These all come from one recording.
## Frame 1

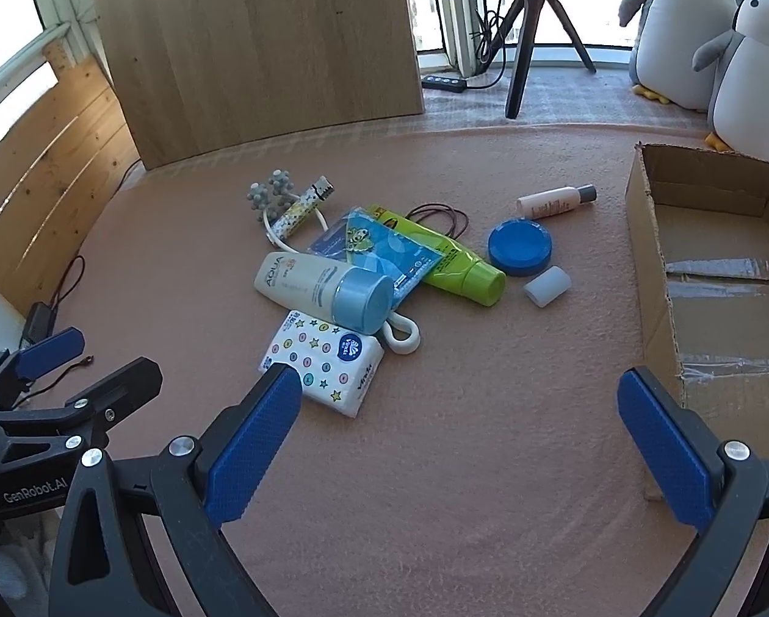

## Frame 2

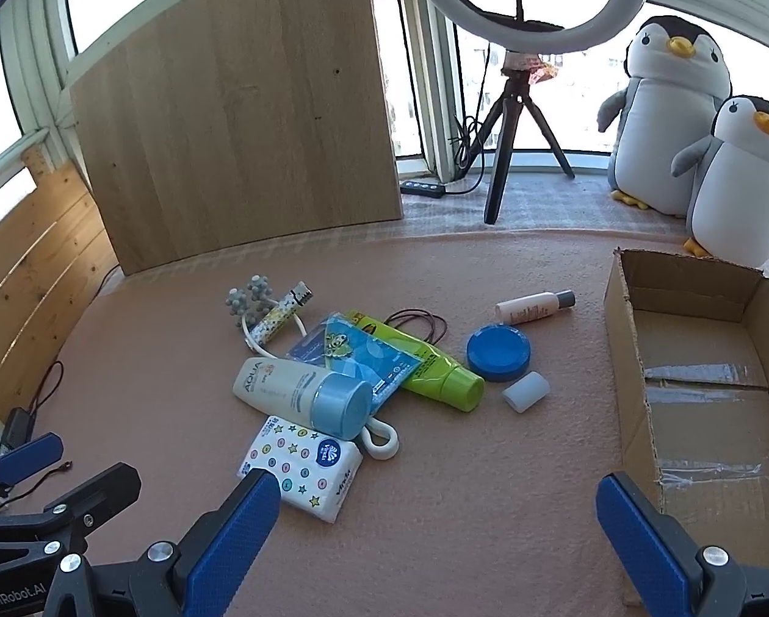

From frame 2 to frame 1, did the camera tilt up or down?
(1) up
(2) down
(2) down

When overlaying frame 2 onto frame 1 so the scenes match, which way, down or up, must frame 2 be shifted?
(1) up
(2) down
(1) up

